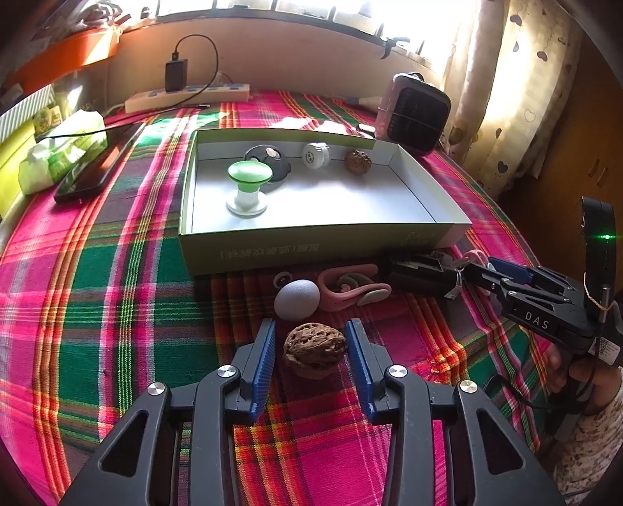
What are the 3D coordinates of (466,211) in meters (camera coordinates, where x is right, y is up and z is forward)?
(0.222, 0.077, 0.287)

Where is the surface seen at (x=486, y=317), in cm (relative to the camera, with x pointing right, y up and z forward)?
(16.1, -4.8, 17.4)

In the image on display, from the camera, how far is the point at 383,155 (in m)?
0.28

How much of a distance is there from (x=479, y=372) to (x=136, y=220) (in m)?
0.29

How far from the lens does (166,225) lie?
0.15 m

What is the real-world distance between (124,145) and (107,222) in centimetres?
13.0

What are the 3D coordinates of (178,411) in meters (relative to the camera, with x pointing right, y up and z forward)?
(-0.044, -0.049, 0.061)

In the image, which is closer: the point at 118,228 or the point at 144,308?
the point at 144,308

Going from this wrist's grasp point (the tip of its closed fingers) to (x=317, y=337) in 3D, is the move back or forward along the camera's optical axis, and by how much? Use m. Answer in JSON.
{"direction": "back", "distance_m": 0.025}

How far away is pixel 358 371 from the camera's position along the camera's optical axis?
85mm

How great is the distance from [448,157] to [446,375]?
54.0 cm

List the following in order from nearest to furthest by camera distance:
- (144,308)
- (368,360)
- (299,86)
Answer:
(368,360) < (144,308) < (299,86)

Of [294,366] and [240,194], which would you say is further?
[240,194]

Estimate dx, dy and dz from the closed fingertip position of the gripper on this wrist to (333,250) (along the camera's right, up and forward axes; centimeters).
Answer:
(1.5, 4.4, 2.3)

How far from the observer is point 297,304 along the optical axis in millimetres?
122

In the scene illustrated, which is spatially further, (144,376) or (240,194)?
(240,194)

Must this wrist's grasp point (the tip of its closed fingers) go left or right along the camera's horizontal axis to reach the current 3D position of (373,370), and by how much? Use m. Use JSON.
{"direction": "right", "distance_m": 0.023}

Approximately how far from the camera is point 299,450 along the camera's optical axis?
92 millimetres

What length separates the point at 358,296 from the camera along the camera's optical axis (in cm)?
13.9

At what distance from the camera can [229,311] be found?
0.13 m

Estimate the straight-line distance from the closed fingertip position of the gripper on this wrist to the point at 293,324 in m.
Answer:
0.01

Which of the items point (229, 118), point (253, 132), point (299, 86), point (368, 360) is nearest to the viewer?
point (368, 360)

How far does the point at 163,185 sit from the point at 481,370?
1.016 feet

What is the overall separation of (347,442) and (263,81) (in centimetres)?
65.0

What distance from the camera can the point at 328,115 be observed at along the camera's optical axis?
400 mm

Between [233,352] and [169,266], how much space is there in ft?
0.23

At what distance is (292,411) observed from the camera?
10.4cm
